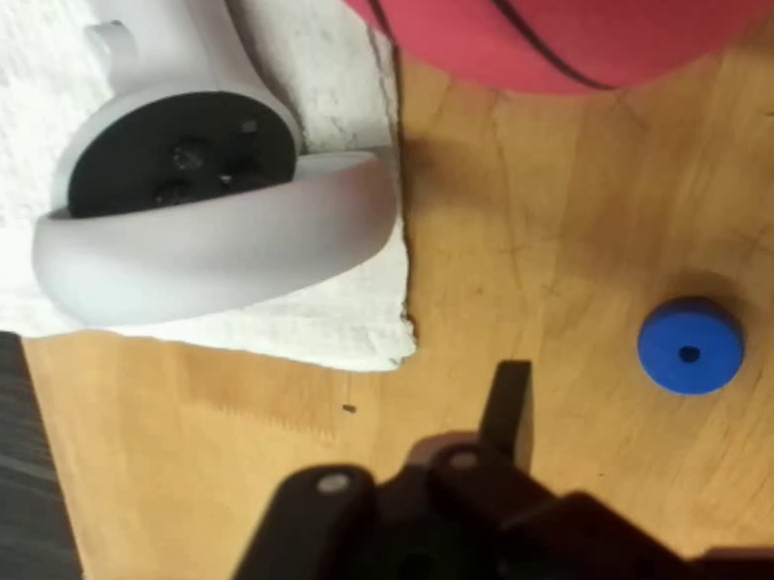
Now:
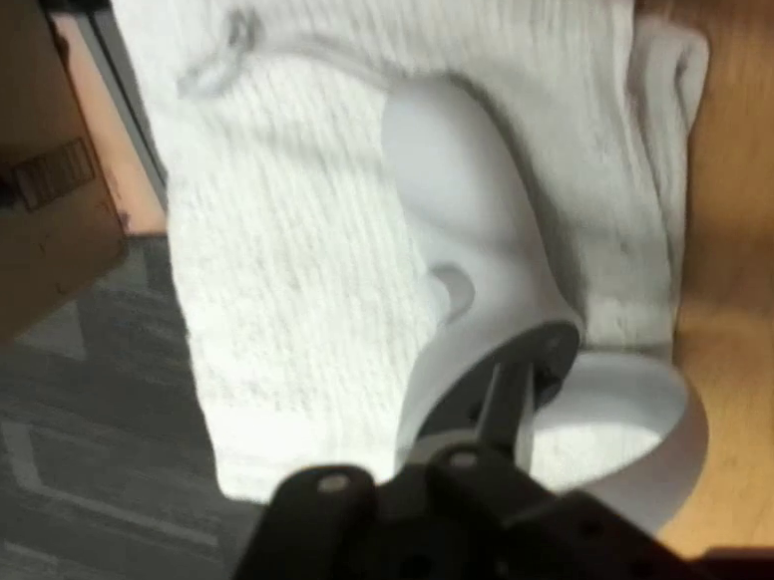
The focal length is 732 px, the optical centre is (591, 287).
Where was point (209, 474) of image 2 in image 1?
hidden
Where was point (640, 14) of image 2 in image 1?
out of view
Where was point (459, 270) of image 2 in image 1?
[121, 26]
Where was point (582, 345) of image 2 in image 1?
[303, 148]
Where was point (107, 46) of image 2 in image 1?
out of view
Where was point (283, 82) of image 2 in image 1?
out of view
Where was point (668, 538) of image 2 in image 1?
[429, 382]
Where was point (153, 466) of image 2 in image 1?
hidden
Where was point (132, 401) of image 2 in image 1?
hidden
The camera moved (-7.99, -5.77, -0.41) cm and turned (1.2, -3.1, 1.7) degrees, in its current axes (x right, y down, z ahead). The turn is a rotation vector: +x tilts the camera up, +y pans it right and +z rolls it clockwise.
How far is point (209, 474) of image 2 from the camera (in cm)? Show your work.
In image 1: hidden, so can't triangulate
Depth: about 167.3 cm
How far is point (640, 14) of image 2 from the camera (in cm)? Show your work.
In image 1: out of view, so can't triangulate
Depth: about 20.1 cm
